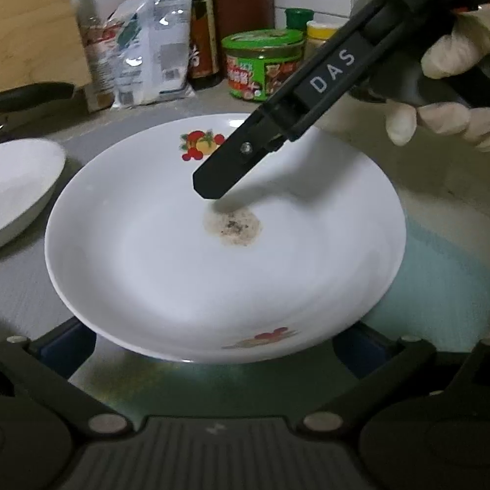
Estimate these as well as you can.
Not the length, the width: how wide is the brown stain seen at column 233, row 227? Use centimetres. The span of the brown stain seen at column 233, row 227 from edge to edge is 2.8 centimetres.
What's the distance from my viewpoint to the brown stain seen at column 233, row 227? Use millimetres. The brown stain seen at column 233, row 227 has a depth from the camera of 193 millimetres.
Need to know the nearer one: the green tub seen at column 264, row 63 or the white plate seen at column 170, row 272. Comparing how far the green tub seen at column 264, row 63 and the white plate seen at column 170, row 272 are from the camera, the nearer is the white plate.
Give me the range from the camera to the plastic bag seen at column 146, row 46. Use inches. The distance between the lens and the plastic bag seen at column 146, row 46 is 16.3 inches.
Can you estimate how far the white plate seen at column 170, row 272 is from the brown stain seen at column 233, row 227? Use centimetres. The distance separating the brown stain seen at column 233, row 227 and the white plate seen at column 170, row 272 is roughly 4.2 centimetres.
